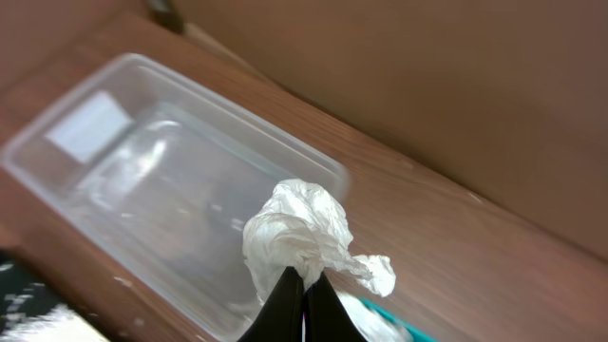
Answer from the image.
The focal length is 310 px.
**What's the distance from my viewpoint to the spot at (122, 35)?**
21.3 inches

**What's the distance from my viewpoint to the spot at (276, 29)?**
15.1 inches

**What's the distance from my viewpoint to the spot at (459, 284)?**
13.8 inches

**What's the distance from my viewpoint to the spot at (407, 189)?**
15.9 inches

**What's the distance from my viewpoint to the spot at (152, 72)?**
14.6 inches

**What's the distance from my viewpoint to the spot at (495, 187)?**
14.5 inches

